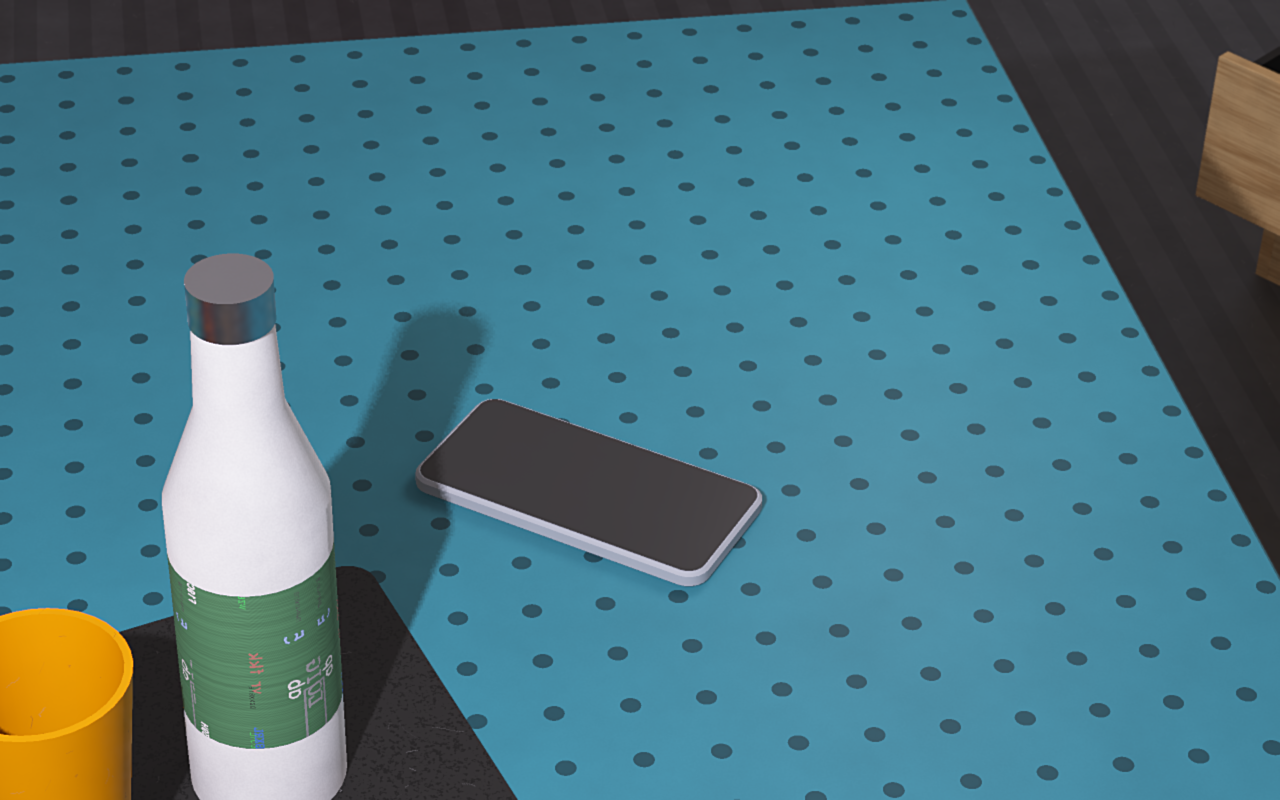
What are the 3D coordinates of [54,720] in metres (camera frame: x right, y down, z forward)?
(-0.214, 0.117, 1.015)

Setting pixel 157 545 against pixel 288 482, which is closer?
pixel 288 482

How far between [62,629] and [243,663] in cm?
6.5

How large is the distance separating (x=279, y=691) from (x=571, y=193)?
1.497 feet

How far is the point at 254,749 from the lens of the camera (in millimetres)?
1028

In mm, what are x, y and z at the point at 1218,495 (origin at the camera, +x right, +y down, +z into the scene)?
(255, 42, 1224)

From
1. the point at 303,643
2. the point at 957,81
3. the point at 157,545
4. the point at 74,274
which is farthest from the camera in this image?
the point at 957,81

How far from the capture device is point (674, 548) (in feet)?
3.853

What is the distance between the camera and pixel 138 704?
1.103 metres

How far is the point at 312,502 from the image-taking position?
980mm

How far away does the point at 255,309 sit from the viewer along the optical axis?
0.930 m

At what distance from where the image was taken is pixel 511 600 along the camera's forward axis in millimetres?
1158

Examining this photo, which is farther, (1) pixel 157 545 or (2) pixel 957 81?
(2) pixel 957 81

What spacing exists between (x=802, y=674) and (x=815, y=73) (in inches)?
18.81

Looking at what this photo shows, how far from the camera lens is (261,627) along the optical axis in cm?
99.2

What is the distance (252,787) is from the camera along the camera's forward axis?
1.040 metres

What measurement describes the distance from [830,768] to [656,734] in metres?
0.070
